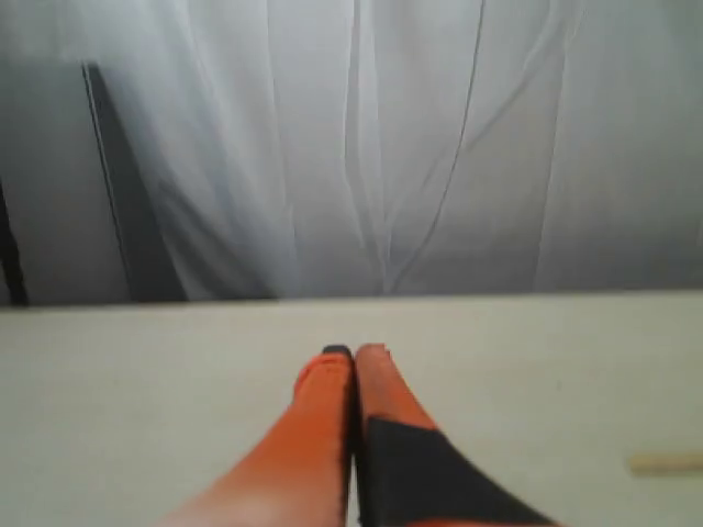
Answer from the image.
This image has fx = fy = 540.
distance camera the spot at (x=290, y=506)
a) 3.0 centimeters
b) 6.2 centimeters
b
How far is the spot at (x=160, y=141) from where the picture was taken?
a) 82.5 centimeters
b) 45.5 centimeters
a
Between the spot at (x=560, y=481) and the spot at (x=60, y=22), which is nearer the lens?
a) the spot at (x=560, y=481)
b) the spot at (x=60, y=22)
a
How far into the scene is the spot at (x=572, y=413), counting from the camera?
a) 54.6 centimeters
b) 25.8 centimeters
a
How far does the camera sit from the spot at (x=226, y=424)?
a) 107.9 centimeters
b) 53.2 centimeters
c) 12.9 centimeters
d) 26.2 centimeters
b
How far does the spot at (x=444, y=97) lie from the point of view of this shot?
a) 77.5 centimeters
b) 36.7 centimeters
a
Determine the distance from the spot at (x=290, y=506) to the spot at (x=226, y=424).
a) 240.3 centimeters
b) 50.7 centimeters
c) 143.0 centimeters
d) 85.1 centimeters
b
